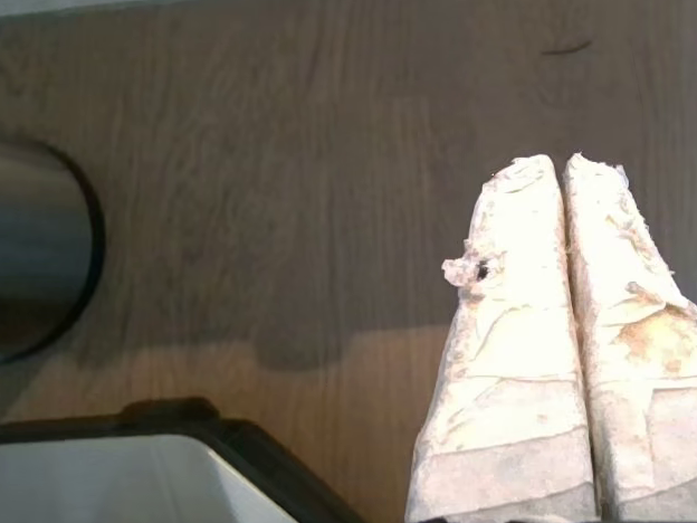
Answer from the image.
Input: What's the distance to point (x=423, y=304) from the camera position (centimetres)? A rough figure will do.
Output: 68 cm.
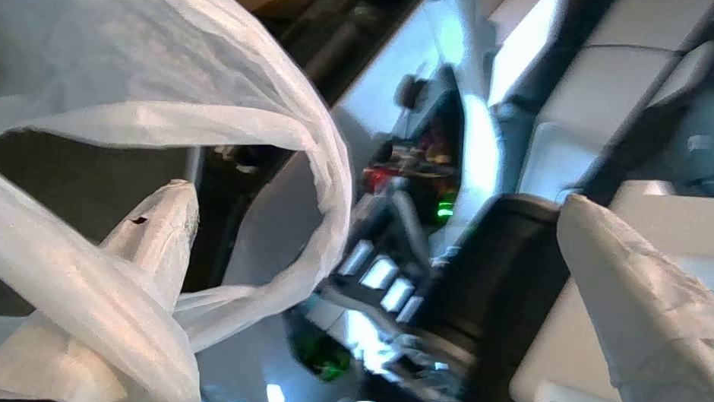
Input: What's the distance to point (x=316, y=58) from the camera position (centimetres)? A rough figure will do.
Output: 36 cm.
